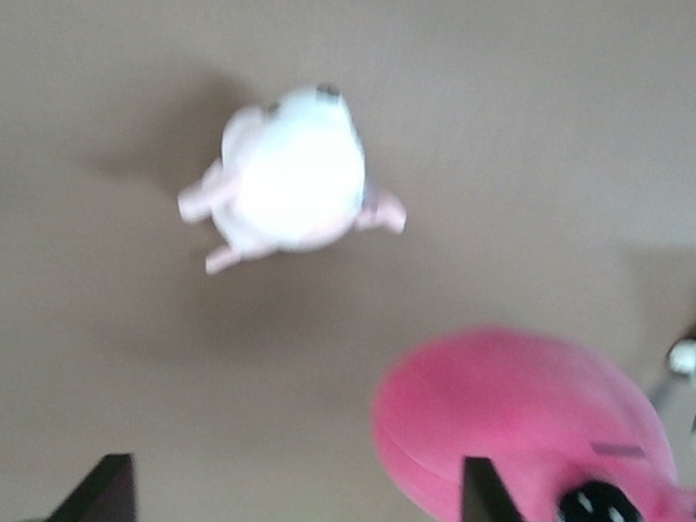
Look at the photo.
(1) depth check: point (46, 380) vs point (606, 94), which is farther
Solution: point (606, 94)
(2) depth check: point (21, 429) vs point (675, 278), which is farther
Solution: point (675, 278)
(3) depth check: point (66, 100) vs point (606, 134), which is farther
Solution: point (606, 134)
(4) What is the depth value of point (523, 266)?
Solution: 682mm
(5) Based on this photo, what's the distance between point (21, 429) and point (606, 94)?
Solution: 694mm
